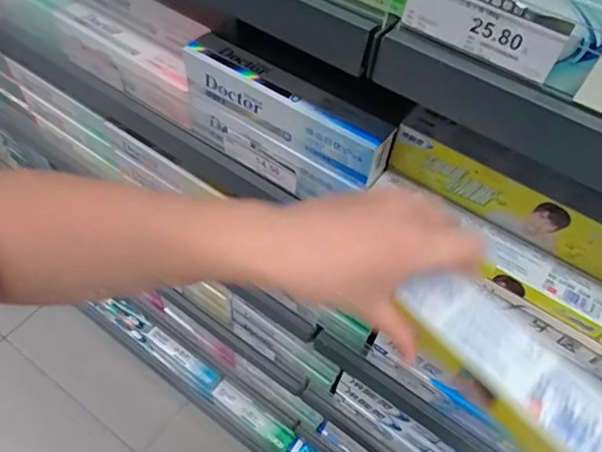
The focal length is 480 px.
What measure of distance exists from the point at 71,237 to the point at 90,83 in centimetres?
41.5

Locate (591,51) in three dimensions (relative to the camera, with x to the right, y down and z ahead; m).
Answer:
(0.167, -0.100, 0.276)

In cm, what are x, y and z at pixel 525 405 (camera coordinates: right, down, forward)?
(13.2, 10.6, 28.3)

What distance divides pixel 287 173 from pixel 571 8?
0.994 ft

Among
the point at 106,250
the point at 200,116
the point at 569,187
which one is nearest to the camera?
the point at 106,250

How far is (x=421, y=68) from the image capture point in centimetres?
34.2

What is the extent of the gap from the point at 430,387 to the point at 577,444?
0.364m

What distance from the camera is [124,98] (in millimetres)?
629

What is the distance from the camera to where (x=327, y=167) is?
0.478 metres

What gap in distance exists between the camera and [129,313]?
50.70 inches

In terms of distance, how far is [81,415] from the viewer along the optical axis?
131.0cm

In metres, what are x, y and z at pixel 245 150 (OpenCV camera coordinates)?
(-0.062, -0.083, 0.532)

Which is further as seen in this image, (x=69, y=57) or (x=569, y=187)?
(x=69, y=57)

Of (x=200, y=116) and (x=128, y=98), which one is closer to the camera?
(x=200, y=116)

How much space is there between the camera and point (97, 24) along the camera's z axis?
1.954 feet

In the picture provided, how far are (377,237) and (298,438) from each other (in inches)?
36.50

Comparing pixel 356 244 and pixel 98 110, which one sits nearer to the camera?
pixel 356 244

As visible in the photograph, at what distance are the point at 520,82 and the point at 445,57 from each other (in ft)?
0.167

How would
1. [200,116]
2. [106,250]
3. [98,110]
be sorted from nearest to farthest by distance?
[106,250] → [200,116] → [98,110]

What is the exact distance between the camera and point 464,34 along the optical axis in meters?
0.305

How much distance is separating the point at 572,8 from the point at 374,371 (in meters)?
0.534

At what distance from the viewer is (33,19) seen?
2.161 ft

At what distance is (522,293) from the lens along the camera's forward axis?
0.426 metres
